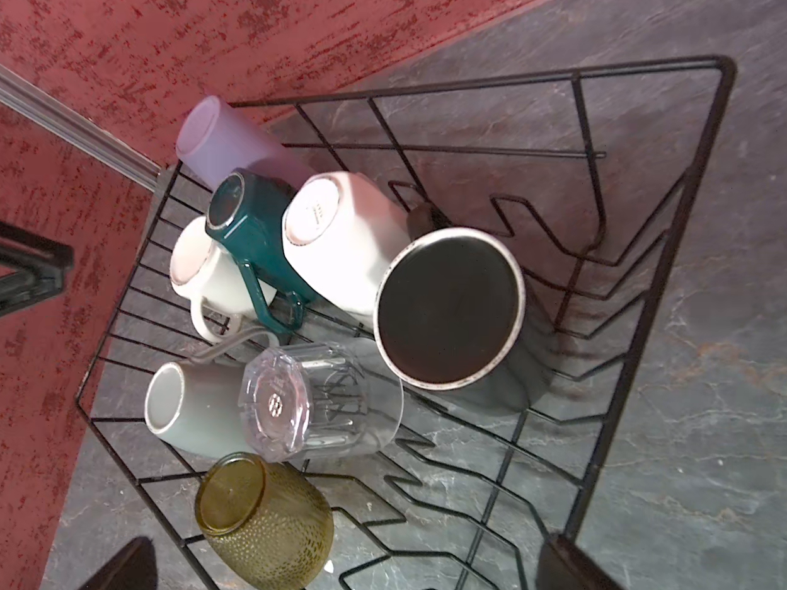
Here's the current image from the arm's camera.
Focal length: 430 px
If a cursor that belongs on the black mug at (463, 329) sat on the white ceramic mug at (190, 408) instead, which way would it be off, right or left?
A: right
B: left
B

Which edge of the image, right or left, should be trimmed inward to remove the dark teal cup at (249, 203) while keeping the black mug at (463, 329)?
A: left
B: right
A

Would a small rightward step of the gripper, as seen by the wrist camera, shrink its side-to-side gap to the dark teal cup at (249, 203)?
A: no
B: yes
A

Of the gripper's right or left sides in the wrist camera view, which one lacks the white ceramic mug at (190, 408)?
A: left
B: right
B

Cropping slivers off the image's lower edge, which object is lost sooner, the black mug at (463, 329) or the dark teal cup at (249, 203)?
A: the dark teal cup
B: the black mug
B

